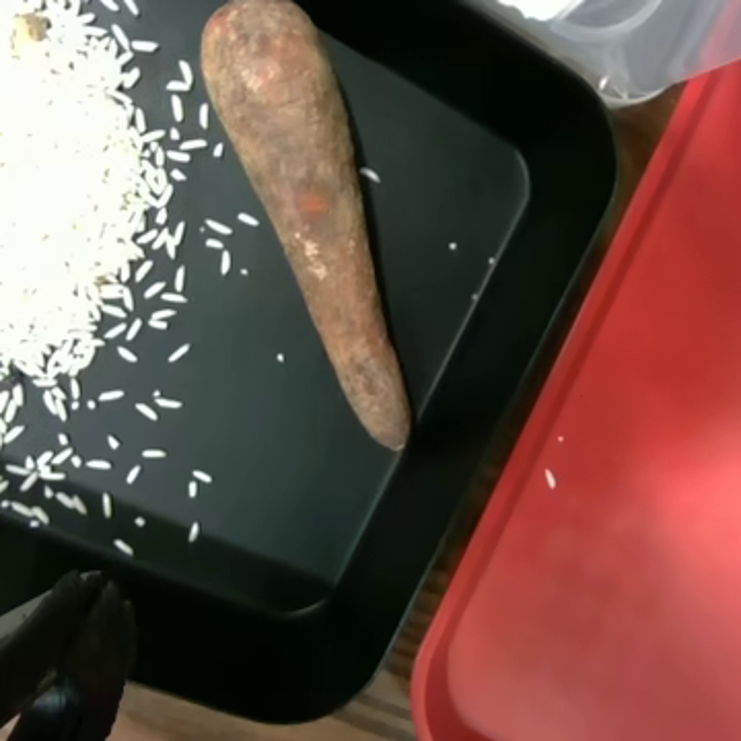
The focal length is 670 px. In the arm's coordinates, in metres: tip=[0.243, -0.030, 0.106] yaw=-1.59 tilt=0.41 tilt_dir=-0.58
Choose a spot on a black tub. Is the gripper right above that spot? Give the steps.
Black tub: at (272, 604)
Spot straight below the gripper: (360, 439)
Offset right in the picture ≈ -0.028 m
Offset up in the picture ≈ -0.053 m
Picture right, in the arm's axes = (cos(yaw), sin(yaw)) = (cos(-1.59), sin(-1.59)) = (-0.019, -1.000)
Picture up, in the arm's axes = (-sin(yaw), cos(yaw)) = (1.000, -0.019)
Move = offset right × picture right + offset up × picture up = -0.028 × (-0.019, -1.000) + (-0.053) × (1.000, -0.019) = (-0.052, 0.029) m
New position = tip + move = (0.243, -0.030) + (-0.052, 0.029) = (0.191, -0.001) m
Distance to move = √((-0.052)² + 0.029²) = 0.060 m
Lined up (within 0.02 m)? 0.060 ≥ 0.02, so no
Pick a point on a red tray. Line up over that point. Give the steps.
Red tray: at (733, 460)
Spot straight below the gripper: (360, 439)
Offset right in the picture ≈ 0.134 m
Offset up in the picture ≈ -0.013 m
Picture right, in the arm's axes = (cos(yaw), sin(yaw)) = (cos(-1.59), sin(-1.59)) = (-0.019, -1.000)
Picture up, in the arm's axes = (-sin(yaw), cos(yaw)) = (1.000, -0.019)
Move = offset right × picture right + offset up × picture up = 0.134 × (-0.019, -1.000) + (-0.013) × (1.000, -0.019) = (-0.016, -0.134) m
New position = tip + move = (0.243, -0.030) + (-0.016, -0.134) = (0.227, -0.164) m
Distance to move = √((-0.016)² + (-0.134)²) = 0.135 m
Already lined up (within 0.02 m)? 0.135 ≥ 0.02, so no
